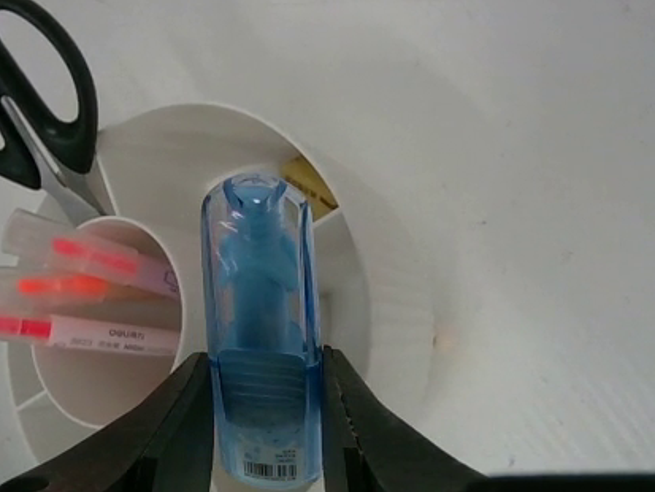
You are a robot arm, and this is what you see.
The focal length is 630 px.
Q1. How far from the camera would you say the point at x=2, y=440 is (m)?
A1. Looks like 0.354 metres.

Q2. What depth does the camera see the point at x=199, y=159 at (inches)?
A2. The depth is 9.8 inches.

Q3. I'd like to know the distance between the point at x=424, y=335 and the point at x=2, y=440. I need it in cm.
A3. 27.8 centimetres

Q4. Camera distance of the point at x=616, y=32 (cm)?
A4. I'd estimate 24.6 centimetres.

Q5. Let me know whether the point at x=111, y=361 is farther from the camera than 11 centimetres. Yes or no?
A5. Yes.

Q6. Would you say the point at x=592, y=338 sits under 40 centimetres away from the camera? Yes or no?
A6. Yes.

